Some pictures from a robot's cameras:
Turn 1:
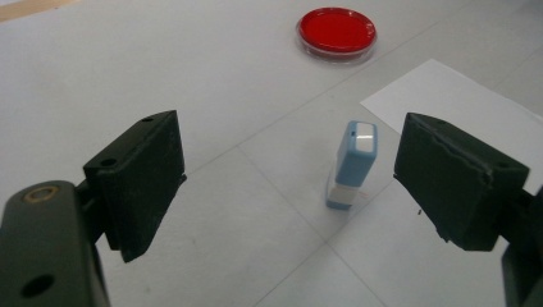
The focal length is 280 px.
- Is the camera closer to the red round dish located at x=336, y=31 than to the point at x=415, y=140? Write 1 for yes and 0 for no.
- 0
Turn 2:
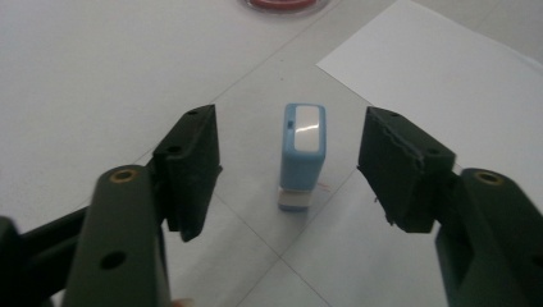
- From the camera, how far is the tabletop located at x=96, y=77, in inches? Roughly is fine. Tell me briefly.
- 7 inches from the camera.
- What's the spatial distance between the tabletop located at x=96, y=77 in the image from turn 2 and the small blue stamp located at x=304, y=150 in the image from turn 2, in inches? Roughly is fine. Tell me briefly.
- That's roughly 6 inches.
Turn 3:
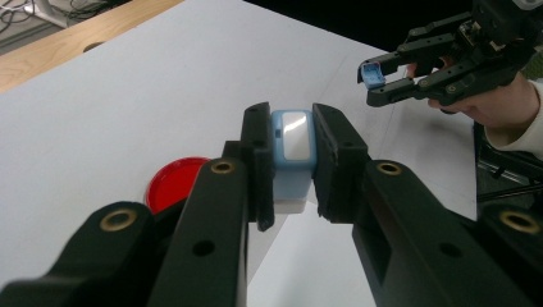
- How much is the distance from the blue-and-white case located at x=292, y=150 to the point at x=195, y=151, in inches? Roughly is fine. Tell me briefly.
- 8 inches
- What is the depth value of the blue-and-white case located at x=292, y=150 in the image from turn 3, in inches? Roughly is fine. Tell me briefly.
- I'd estimate 4 inches.
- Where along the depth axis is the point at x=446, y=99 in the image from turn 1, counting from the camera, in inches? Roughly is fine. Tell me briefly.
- 9 inches or so.
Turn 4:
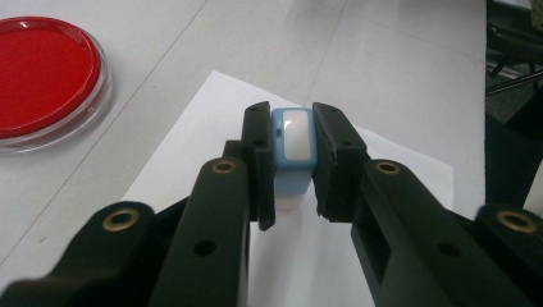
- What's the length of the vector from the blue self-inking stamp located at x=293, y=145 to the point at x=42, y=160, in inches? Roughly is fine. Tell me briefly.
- I get 5 inches.
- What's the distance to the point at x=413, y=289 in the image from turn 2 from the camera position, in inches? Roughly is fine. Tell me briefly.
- About 5 inches.
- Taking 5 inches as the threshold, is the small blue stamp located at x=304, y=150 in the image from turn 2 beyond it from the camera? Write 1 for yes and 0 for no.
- 0
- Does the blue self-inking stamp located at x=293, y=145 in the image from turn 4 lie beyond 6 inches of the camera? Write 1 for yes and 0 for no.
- 0
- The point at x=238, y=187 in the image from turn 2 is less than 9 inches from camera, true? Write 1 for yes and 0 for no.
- 1
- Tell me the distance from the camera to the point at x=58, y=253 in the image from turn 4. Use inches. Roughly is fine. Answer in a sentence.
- The point at x=58, y=253 in the image from turn 4 sits about 5 inches away.
